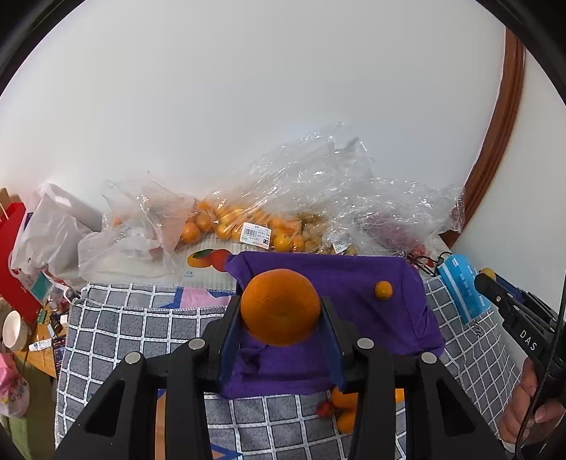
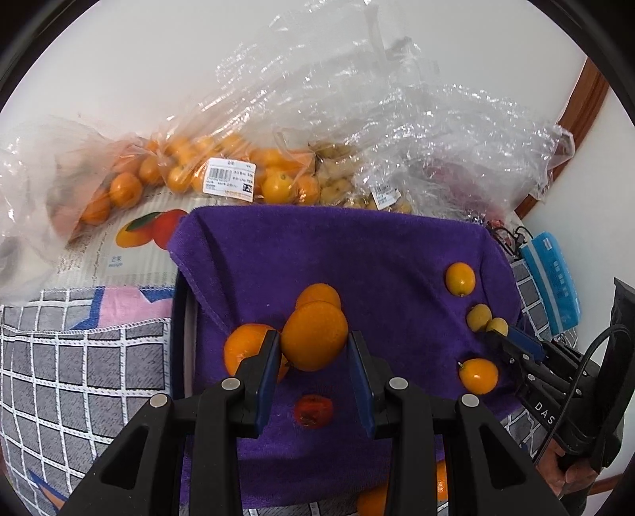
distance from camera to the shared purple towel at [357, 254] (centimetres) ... 22.0
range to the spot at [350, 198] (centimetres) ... 23.0
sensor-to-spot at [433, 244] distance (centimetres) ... 23.6
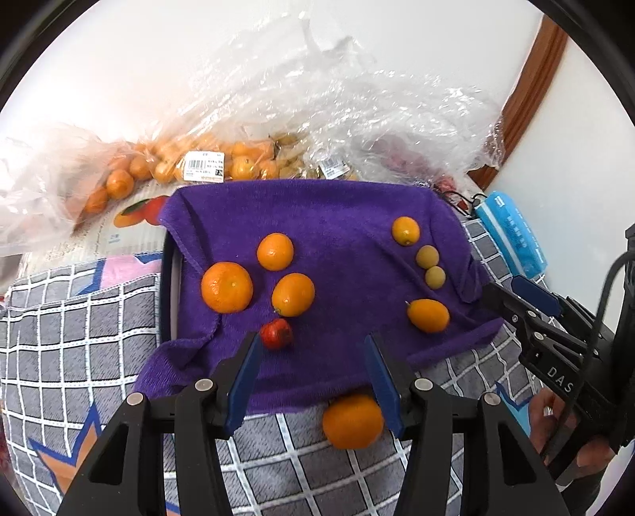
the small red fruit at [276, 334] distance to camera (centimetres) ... 17.1
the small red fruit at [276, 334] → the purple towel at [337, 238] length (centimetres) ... 13.0
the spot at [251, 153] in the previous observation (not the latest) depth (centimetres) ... 20.4
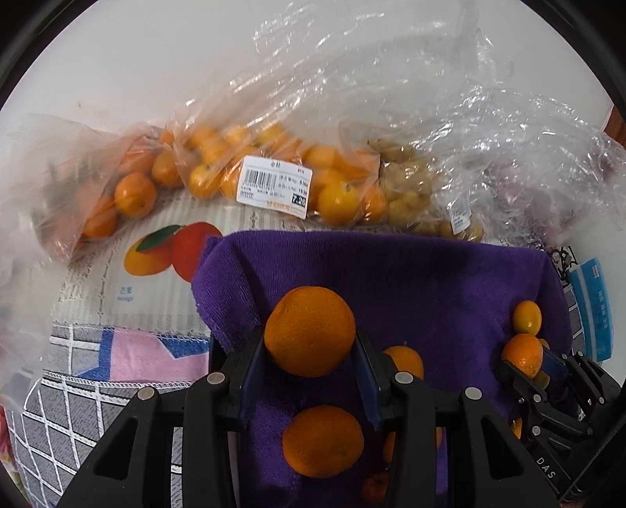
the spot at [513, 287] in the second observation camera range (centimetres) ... 21.4
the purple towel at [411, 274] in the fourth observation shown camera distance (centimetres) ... 15.6
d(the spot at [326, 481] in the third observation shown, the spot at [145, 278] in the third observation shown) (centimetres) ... 23.0
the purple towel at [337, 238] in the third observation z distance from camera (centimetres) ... 25.8
